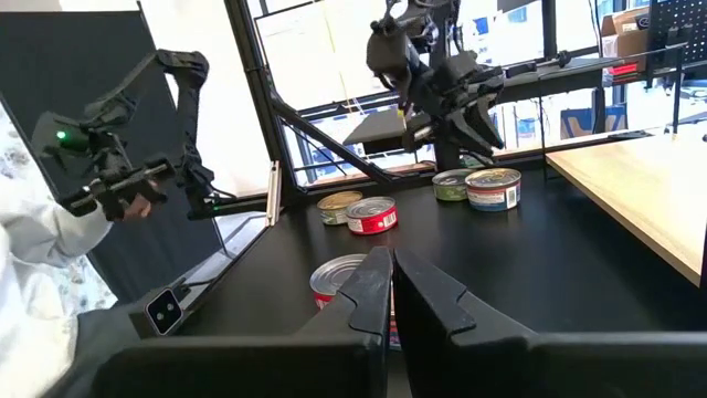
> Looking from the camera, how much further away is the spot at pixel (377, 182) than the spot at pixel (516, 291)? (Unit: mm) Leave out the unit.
394
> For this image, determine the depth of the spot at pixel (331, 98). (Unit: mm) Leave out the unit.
2617
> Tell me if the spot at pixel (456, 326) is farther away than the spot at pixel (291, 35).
no
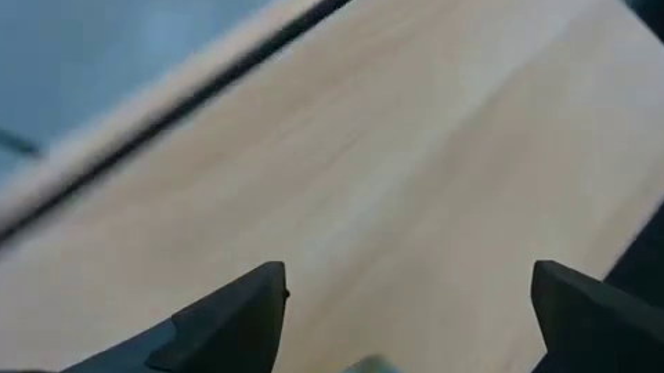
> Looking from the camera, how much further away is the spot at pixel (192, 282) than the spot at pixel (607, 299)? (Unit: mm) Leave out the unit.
112
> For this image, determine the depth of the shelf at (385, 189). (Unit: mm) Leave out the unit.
210
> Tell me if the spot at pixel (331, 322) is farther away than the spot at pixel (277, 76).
no
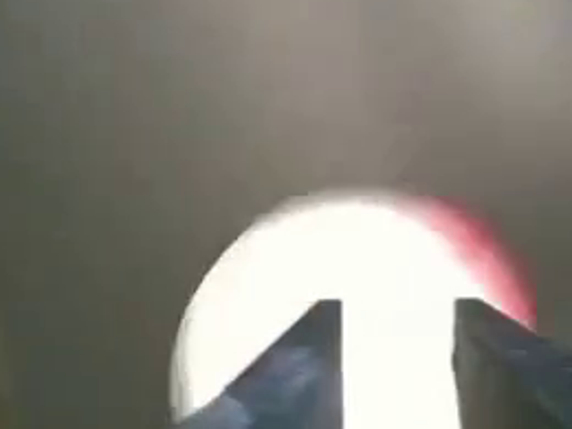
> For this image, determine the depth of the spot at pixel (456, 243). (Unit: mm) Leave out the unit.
198
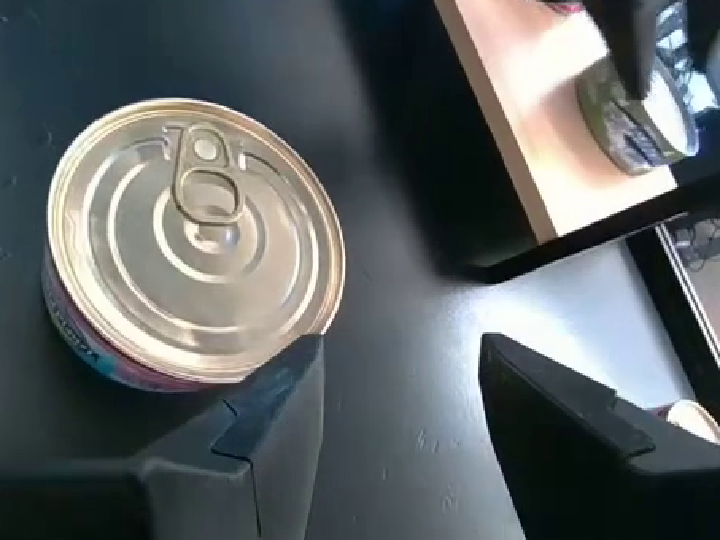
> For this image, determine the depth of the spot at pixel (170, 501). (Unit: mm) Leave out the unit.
39
